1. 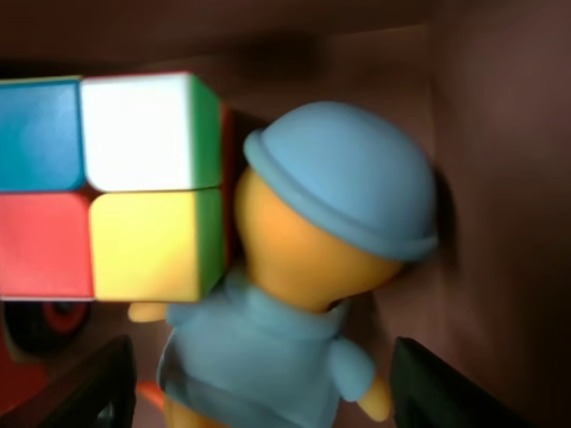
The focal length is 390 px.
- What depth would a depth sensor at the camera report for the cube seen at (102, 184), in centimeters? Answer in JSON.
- {"answer_cm": 8.2}
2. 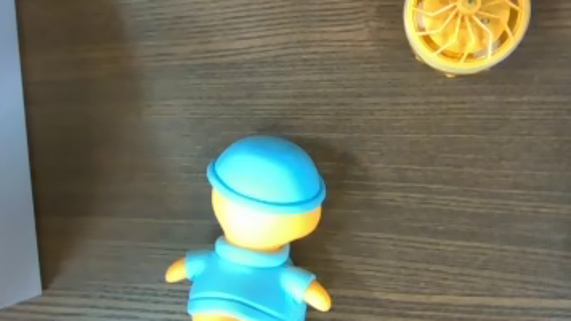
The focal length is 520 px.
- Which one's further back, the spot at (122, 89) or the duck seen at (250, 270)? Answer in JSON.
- {"answer": "spot at (122, 89)"}
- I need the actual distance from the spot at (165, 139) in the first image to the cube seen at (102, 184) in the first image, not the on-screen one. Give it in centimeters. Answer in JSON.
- {"answer_cm": 1.7}
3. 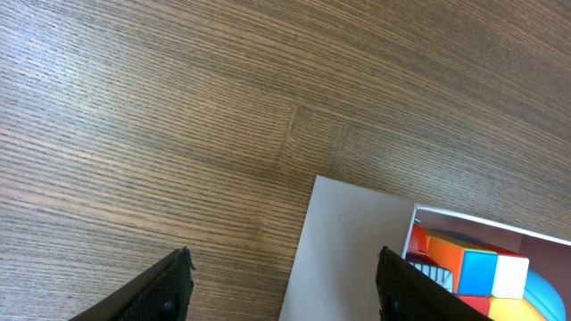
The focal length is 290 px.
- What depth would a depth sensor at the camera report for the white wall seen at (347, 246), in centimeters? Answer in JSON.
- {"answer_cm": 14.0}
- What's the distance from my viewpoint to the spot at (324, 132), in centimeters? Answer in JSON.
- {"answer_cm": 18.8}
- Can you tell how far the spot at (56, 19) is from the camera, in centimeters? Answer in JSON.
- {"answer_cm": 14.8}
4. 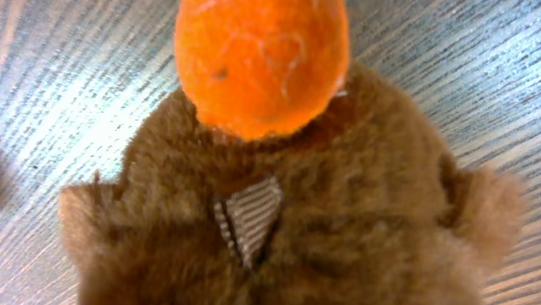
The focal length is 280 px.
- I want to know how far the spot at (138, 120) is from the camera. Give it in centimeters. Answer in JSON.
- {"answer_cm": 8.8}
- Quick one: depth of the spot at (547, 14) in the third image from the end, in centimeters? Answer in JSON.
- {"answer_cm": 23.8}
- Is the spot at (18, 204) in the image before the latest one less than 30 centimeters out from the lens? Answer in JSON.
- {"answer": true}
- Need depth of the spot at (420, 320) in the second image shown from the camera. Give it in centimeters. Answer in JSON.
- {"answer_cm": 25.1}
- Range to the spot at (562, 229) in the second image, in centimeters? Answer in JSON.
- {"answer_cm": 23.7}
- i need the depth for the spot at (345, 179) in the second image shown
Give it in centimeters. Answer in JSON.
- {"answer_cm": 25.9}
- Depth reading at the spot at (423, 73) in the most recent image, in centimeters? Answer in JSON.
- {"answer_cm": 7.3}
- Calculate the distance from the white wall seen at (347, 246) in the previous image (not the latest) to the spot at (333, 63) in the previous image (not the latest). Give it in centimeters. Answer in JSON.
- {"answer_cm": 11.5}
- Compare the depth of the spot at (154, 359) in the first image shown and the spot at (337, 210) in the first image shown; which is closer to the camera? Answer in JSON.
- {"answer": "spot at (337, 210) in the first image shown"}
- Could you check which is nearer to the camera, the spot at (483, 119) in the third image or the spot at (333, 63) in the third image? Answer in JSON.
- {"answer": "spot at (333, 63) in the third image"}
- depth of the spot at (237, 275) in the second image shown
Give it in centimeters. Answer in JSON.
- {"answer_cm": 23.1}
